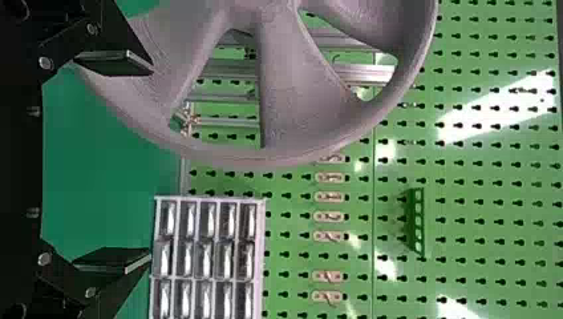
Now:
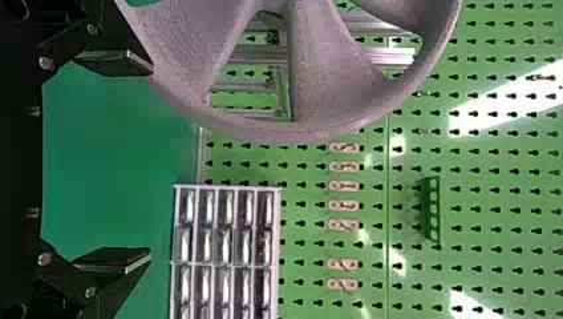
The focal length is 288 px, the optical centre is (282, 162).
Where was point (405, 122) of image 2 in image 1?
[391, 133]
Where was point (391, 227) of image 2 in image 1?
[376, 239]
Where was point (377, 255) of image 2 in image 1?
[362, 267]
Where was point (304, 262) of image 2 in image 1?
[289, 274]
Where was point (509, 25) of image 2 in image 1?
[492, 39]
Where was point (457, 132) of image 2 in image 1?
[442, 143]
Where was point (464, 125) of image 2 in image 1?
[449, 137]
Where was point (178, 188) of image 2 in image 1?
[159, 199]
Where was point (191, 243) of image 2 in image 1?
[172, 257]
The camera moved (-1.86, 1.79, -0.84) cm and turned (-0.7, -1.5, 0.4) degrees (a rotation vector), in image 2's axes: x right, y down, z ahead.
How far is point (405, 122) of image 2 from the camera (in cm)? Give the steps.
Match in image 1: (391, 133)
Lens distortion: small
With the camera's turn undone = (391, 133) rotated by (0.7, 1.5, -0.4) degrees = (400, 128)
Disparity in y = 128 - 122 = 6 px, too small to triangulate
Depth by eye ≈ 75.4 cm
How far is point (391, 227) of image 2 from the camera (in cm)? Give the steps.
Match in image 1: (376, 239)
Lens distortion: small
With the camera's turn undone = (376, 239) rotated by (0.7, 1.5, -0.4) degrees = (385, 235)
Disparity in y = 235 - 227 = 8 px, too small to triangulate
Depth by eye ≈ 73.3 cm
